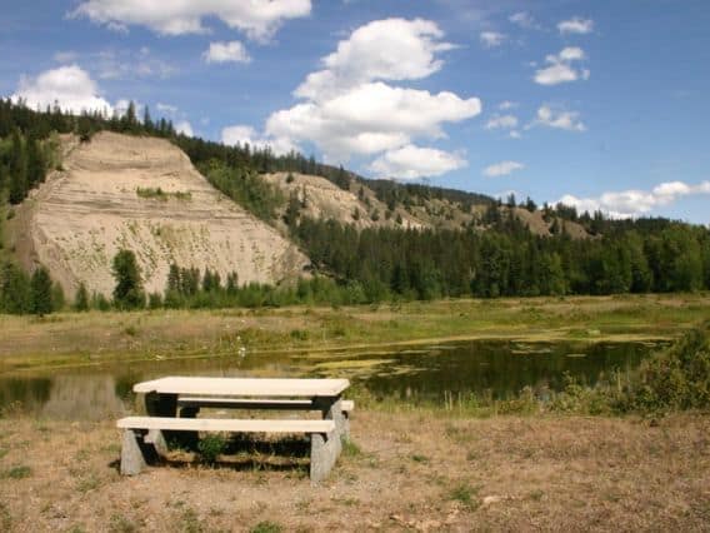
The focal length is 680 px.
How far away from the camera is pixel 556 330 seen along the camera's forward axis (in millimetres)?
49744

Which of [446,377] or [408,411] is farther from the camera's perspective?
[446,377]

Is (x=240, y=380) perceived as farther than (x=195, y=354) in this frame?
No

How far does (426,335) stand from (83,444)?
129 ft

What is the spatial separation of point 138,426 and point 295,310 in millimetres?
64161

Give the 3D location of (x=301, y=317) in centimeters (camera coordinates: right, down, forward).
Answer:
(-466, 446, 5990)

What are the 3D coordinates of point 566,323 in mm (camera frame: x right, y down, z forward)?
(17197, 4624, 54787)

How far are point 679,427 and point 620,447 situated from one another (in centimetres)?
182

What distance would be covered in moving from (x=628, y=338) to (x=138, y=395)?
30.7 metres

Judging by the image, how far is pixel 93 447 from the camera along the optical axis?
1129 cm

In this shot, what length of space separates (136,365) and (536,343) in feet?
75.2

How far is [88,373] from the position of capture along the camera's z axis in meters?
32.9

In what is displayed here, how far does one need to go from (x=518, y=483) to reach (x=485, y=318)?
178 feet

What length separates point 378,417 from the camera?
13906mm

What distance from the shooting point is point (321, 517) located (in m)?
7.36

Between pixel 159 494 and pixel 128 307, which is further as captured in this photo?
pixel 128 307

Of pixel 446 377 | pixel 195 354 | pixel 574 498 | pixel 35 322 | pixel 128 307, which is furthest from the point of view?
pixel 128 307

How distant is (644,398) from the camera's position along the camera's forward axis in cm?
1346

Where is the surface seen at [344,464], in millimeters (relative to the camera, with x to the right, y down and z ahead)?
(-147, 2771, 9505)

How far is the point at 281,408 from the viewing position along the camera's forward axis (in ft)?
36.5

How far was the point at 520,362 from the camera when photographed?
31.6 metres

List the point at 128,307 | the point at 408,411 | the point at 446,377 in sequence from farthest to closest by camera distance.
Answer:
the point at 128,307 → the point at 446,377 → the point at 408,411

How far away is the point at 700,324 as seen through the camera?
66.5 feet
